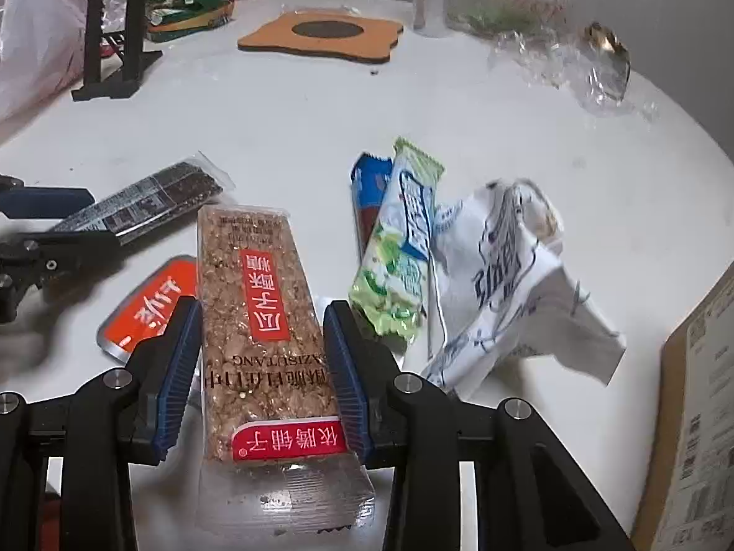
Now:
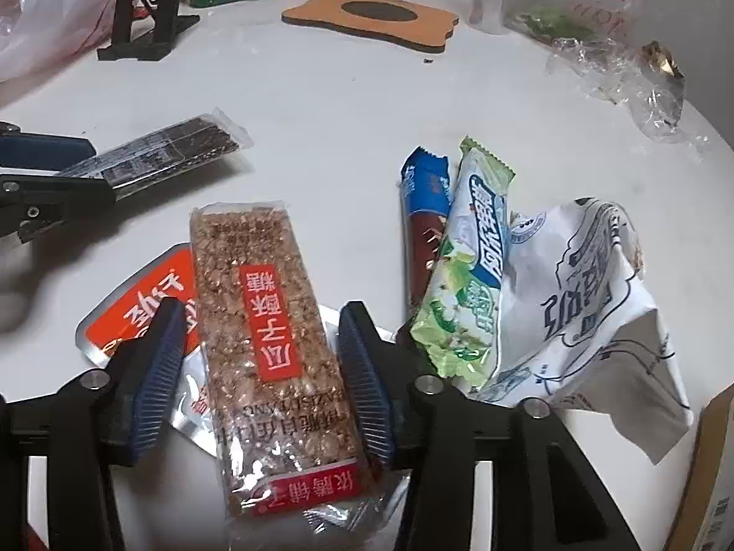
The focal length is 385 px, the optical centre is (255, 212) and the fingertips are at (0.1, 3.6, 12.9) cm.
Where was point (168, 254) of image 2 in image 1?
[168, 264]
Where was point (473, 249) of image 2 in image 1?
[401, 230]
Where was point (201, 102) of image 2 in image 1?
[182, 145]
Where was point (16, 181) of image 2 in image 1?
[34, 239]
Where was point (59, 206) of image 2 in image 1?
[73, 257]
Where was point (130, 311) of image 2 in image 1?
[139, 312]
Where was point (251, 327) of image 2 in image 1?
[247, 295]
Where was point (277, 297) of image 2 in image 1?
[272, 277]
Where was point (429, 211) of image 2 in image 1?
[374, 206]
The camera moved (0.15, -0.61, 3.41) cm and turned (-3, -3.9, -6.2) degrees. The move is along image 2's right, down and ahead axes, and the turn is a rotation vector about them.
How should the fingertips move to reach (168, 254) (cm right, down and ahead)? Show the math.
In image 1: (168, 264)
Lens distortion: too large to triangulate
Depth by eye ≈ 15.9 cm
Right of the camera = (x − centre x) × depth ÷ focal length = (168 − 255) × 15.9 ÷ 385 = -3.6 cm
Down from the camera = (y − centre y) × depth ÷ focal length = (254 − 212) × 15.9 ÷ 385 = 1.7 cm
From the fingertips = (right, down, depth) − fingertips = (-3.6, 1.7, 15.9) − (0.1, 3.6, 12.9) = (-3.7, -1.9, 3.0) cm
Is that point where the fingertips would close? no
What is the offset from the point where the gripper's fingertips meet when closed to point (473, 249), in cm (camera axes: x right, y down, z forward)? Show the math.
In image 1: (401, 230)
Lens distortion: too large to triangulate
Depth by eye ≈ 12.5 cm
Right of the camera ≈ 8.0 cm
Down from the camera ≈ 1.4 cm
From the fingertips = (right, down, depth) − fingertips = (8.0, 1.4, 12.5) − (0.1, 3.6, 12.9) = (7.9, -2.2, -0.4) cm
Is that point where the fingertips would close? no
